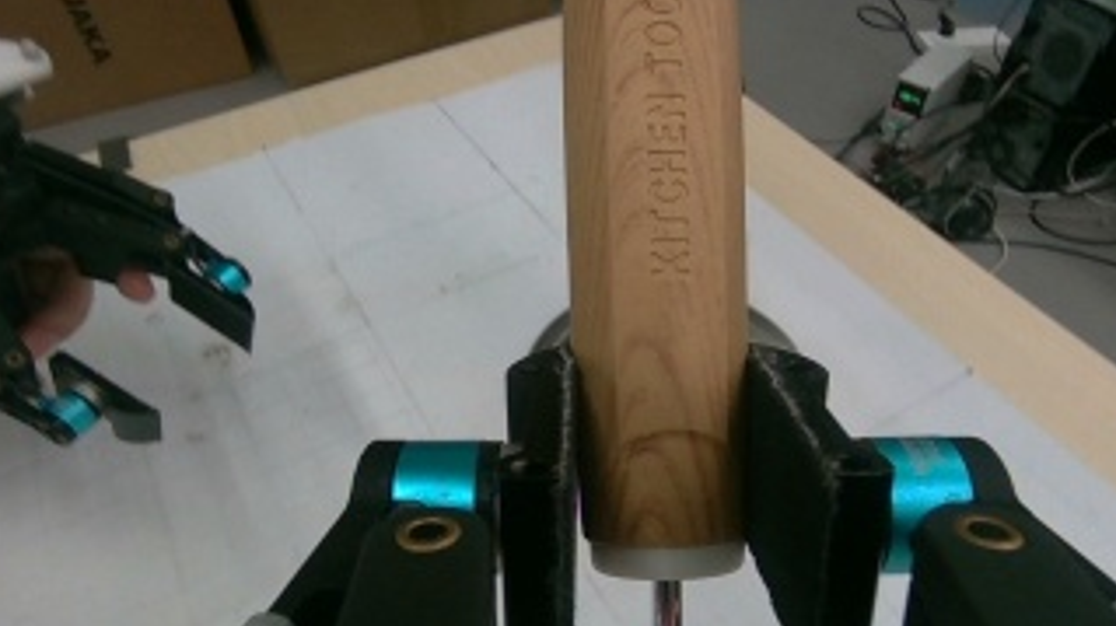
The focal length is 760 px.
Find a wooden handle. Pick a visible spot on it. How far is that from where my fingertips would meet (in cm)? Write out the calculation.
Where the fingertips would meet: at (639, 424), depth ≈ 11.2 cm
Wooden handle: at (655, 180), depth ≈ 9.8 cm
Ahead = object depth − fingertip depth = 9.8 − 11.2 = -1.4 cm
Right of the fingertips ≈ 0.1 cm
Down from the fingertips ≈ -3.2 cm
Straight-line distance = √(ahead² + right² + down²) = √((-1.4)² + 0.1² + (-3.2)²) = 3.5 cm
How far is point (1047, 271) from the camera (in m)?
1.35
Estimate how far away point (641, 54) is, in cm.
9.8
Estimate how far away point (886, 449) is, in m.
0.08
